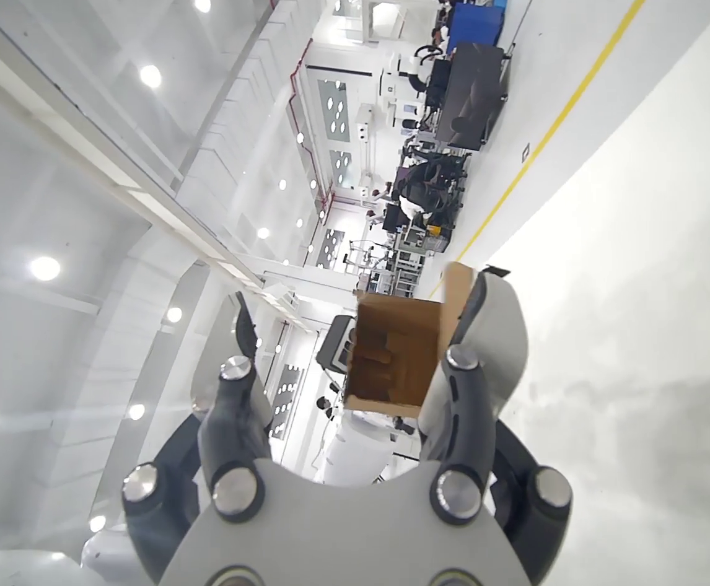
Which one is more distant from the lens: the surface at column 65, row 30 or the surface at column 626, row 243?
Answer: The surface at column 65, row 30
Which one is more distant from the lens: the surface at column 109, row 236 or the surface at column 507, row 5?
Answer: The surface at column 109, row 236
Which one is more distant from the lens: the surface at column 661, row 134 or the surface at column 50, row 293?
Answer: The surface at column 50, row 293
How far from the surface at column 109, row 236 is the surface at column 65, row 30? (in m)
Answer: 2.31 meters
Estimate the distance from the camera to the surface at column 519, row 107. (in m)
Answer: 2.24 meters
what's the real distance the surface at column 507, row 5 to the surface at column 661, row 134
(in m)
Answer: 4.32 meters
